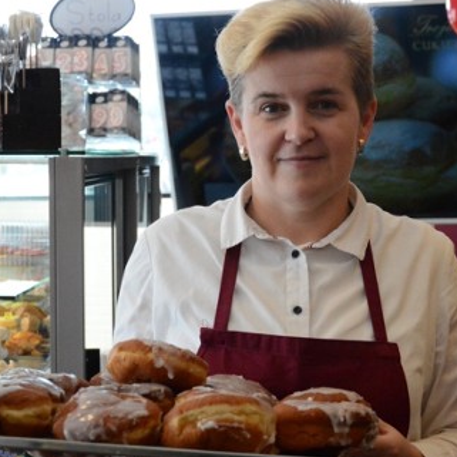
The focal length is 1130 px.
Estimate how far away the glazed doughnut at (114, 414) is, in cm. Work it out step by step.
Opposite edges: (55, 416), (162, 421)
Real size ≈ 13.6 cm
Size in pixels = √((162 - 55)² + (421 - 416)²) = 107 px
Depth = focal length × real size / size in pixels = 1130 × 13.6 / 107 = 143.6 cm
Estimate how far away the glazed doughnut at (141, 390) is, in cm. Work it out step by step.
Opposite edges: (92, 380), (168, 410)
Real size ≈ 11.2 cm
Size in pixels = √((168 - 92)² + (410 - 380)²) = 82 px
Depth = focal length × real size / size in pixels = 1130 × 11.2 / 82 = 154.3 cm
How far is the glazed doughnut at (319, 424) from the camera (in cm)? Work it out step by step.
Opposite edges: (275, 423), (377, 414)
Real size ≈ 13.5 cm
Size in pixels = √((377 - 275)² + (423 - 414)²) = 102 px
Depth = focal length × real size / size in pixels = 1130 × 13.5 / 102 = 149.6 cm
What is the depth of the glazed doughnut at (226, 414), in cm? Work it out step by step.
Opposite edges: (164, 416), (275, 416)
Real size ≈ 14.4 cm
Size in pixels = 275 - 164 = 111 px
Depth = focal length × real size / size in pixels = 1130 × 14.4 / 111 = 146.6 cm
